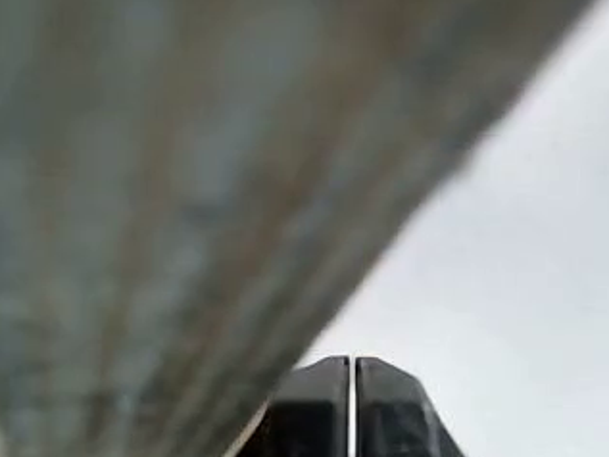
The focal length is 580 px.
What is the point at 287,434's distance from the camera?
6.5 centimetres

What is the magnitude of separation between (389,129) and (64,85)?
18 millimetres

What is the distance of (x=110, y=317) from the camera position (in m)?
0.046

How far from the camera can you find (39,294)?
4.2 cm

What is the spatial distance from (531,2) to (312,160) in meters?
0.014

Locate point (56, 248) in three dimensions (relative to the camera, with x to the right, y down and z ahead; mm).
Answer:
(-16, 1, 38)

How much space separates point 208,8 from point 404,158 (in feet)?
0.050

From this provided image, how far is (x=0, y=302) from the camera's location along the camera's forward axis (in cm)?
4.2

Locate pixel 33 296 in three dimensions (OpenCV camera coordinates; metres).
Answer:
(-0.019, 0.005, 0.042)

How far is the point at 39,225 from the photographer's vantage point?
3.6 cm

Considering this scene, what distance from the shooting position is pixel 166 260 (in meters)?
0.041

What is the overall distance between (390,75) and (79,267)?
0.078 feet

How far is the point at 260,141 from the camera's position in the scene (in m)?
0.033

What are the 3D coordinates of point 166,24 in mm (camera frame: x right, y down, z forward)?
(-7, -10, 32)

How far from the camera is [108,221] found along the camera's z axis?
36 mm

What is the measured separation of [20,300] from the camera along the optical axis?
4.2 centimetres
